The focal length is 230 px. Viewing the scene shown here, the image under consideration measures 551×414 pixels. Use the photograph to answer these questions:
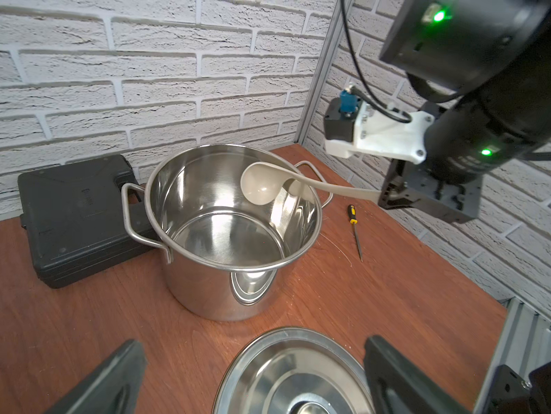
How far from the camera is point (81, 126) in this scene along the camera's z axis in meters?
0.427

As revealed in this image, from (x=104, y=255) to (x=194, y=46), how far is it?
0.423 metres

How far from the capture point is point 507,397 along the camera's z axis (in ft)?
1.381

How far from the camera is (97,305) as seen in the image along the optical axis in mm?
338

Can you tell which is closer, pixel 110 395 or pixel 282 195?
pixel 110 395

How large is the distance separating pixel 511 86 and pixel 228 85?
552 millimetres

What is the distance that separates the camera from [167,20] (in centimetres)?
42.3

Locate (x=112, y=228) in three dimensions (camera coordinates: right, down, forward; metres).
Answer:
(-0.274, 0.034, 0.365)

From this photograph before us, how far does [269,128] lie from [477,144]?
2.146ft

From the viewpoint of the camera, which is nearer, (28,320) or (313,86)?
(28,320)

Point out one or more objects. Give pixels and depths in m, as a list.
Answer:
- ladle [257, 182]: 0.453 m
- yellow-and-black screwdriver [353, 222]: 0.624 m

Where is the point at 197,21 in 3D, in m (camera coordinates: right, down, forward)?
(-0.157, -0.343, 0.456)

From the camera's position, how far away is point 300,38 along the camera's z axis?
656 millimetres

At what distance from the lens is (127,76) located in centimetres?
43.3

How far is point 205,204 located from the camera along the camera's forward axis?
46.7 cm

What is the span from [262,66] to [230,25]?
0.136 metres

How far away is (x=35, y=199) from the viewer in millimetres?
365

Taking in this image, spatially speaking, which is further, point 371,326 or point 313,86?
point 313,86
